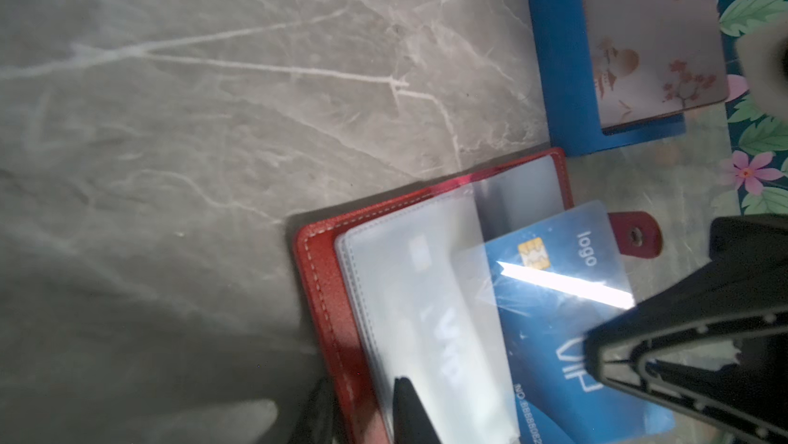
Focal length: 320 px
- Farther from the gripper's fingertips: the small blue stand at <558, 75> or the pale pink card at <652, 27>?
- The pale pink card
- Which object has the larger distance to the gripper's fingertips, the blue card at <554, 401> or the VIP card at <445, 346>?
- The blue card
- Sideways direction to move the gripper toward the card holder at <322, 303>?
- Left
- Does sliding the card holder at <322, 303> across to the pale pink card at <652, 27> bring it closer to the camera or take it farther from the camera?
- Farther
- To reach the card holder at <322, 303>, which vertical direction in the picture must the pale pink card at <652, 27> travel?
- Down
